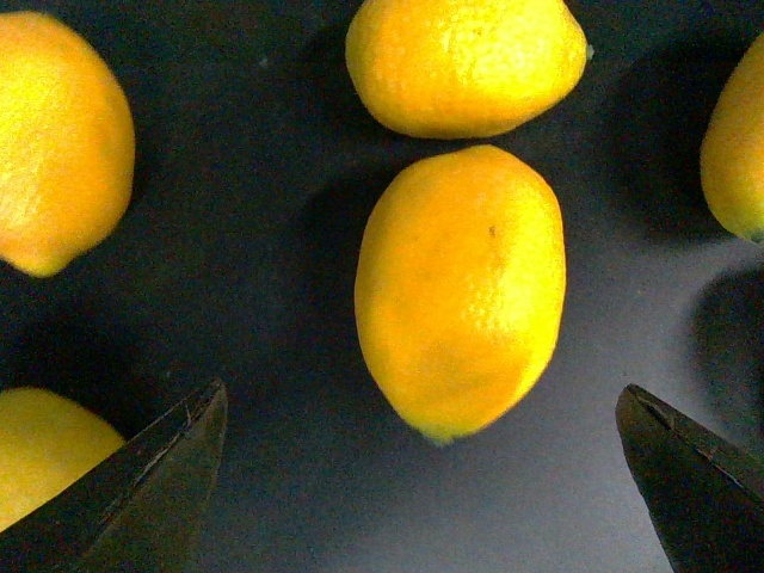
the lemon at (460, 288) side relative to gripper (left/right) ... right
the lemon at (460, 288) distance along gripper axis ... 0.029 m
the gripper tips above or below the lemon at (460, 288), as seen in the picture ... below
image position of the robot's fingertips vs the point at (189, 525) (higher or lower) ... higher
